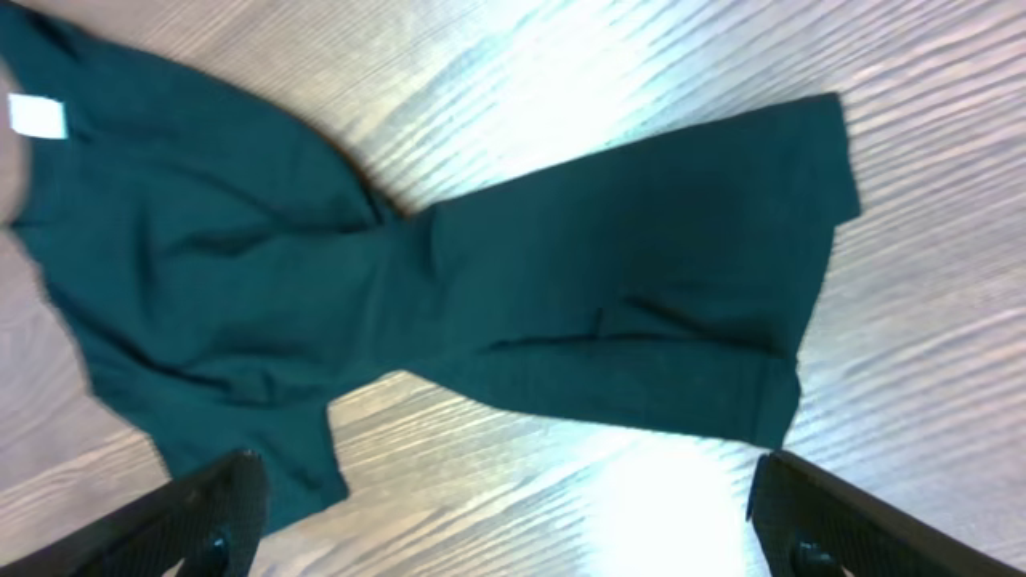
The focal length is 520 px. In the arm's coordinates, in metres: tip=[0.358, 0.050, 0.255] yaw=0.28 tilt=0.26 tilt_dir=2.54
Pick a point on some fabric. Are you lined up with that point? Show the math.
Fabric: pixel (593, 294)
Spot straight below the gripper: (577, 254)
Error right in the image ≈ 0.012 m
Error up in the image ≈ -0.026 m
Image right, in the arm's axes = (cos(yaw), sin(yaw)) = (cos(0.28), sin(0.28)) = (0.961, 0.276)
Image up, in the arm's axes = (-sin(yaw), cos(yaw)) = (-0.276, 0.961)
Move = error right × image right + error up × image up = 0.012 × (0.961, 0.276) + (-0.026) × (-0.276, 0.961) = (0.019, -0.022) m
New position = tip + move = (0.358, 0.050) + (0.019, -0.022) = (0.377, 0.028) m
Length of the move = √(0.019² + (-0.022)²) = 0.029 m
Lined up (within 0.02 m)? 0.029 ≥ 0.02, so no
